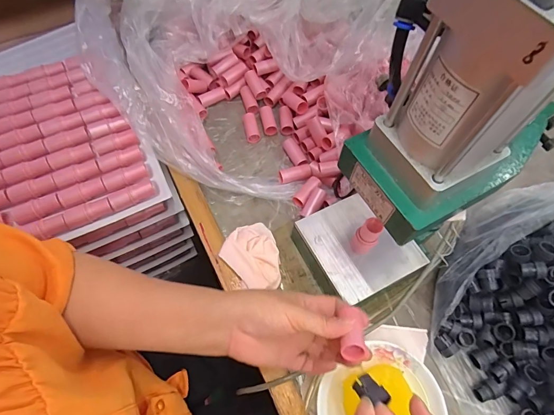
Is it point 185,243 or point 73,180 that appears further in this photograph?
point 185,243

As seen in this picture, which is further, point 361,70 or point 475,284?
point 361,70

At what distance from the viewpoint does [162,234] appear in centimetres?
55.9

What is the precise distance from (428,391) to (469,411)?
0.060 m

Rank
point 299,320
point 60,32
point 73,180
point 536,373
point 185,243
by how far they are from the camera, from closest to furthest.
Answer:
1. point 299,320
2. point 536,373
3. point 73,180
4. point 185,243
5. point 60,32

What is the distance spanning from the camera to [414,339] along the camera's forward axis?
0.435 meters

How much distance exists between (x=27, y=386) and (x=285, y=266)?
0.312 metres

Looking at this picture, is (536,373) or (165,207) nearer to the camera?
(536,373)

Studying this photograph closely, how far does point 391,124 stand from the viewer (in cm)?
26.6

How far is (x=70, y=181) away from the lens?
18.12 inches

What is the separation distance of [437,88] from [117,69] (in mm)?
425

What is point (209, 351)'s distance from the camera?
31.6 cm

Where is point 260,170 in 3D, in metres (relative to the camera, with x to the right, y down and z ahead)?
(-0.025, -0.056, 0.542)

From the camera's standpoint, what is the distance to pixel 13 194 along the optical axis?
1.477 ft

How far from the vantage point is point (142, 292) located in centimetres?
32.9

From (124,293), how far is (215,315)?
0.092m

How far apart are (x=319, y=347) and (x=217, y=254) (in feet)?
0.557

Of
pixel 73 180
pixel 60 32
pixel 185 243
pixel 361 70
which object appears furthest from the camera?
pixel 60 32

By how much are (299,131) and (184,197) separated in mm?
209

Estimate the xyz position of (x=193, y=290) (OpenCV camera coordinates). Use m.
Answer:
(-0.079, 0.079, 0.332)

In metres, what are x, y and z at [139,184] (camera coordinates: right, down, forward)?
(-0.184, -0.031, 0.472)

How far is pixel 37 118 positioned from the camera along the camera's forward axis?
49.6 centimetres

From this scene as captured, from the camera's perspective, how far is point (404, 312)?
453mm
